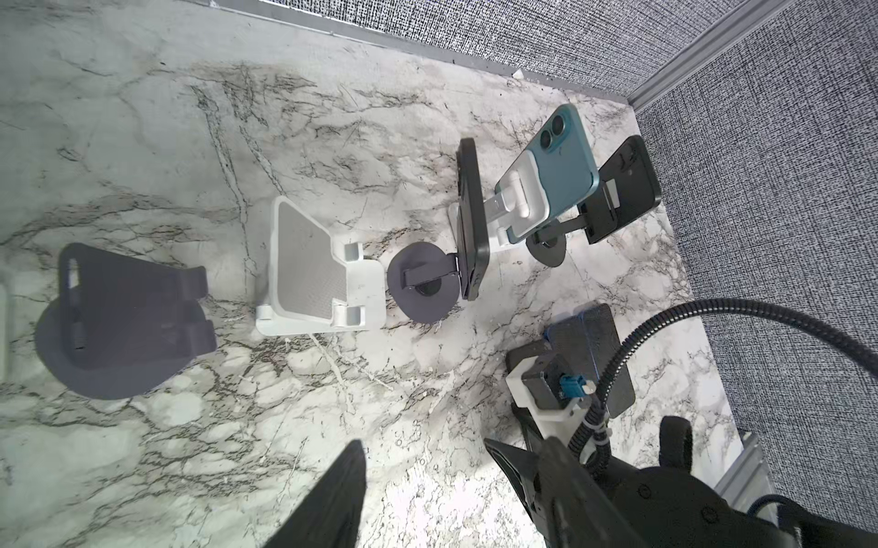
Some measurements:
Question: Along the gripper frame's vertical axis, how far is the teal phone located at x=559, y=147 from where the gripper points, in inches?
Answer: 2.6 inches up

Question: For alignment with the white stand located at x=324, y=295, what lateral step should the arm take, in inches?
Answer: 3.4 inches to the left

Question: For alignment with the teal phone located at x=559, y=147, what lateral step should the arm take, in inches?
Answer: 3.7 inches to the right

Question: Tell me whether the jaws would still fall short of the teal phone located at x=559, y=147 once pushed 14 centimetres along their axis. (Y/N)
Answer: Y

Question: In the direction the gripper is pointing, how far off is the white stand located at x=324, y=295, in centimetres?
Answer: 12.8 centimetres

